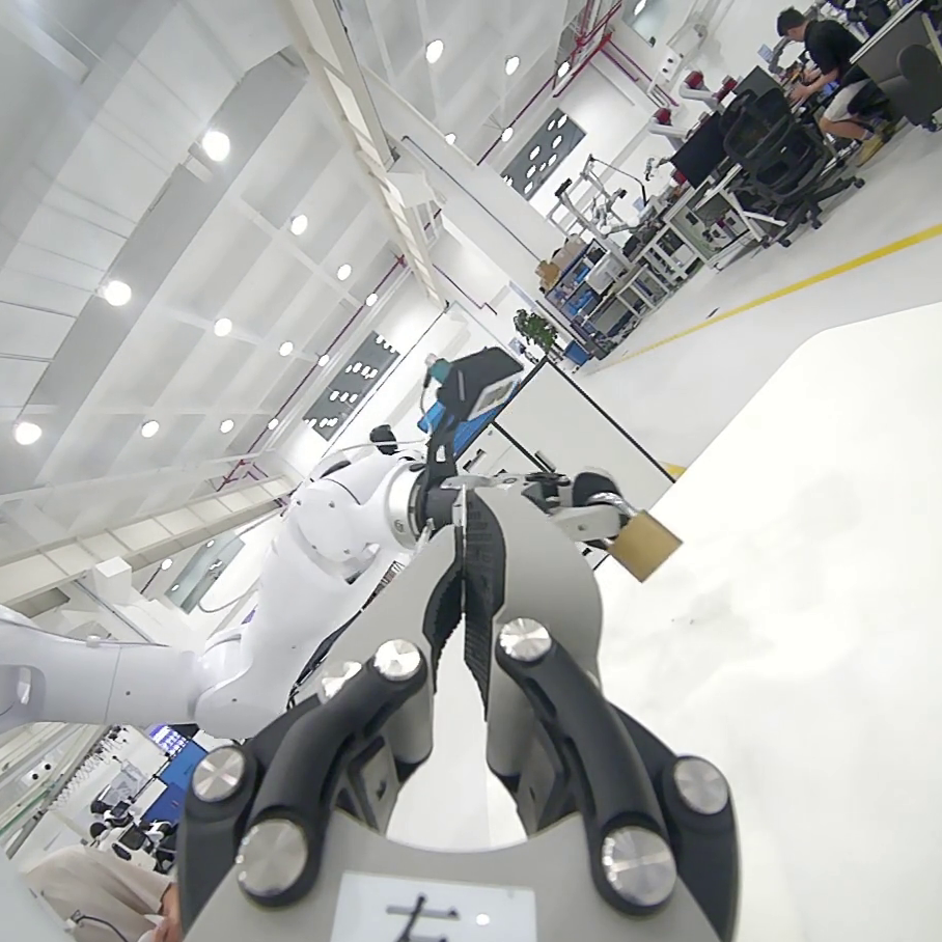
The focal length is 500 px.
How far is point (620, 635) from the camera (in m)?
0.49
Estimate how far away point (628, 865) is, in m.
0.06
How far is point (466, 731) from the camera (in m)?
2.33
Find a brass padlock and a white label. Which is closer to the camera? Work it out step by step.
Brass padlock: pixel (653, 542), depth ≈ 34.4 cm
White label: pixel (409, 941), depth ≈ 5.9 cm
Comparison: 5.9 < 34.4
Closer: white label
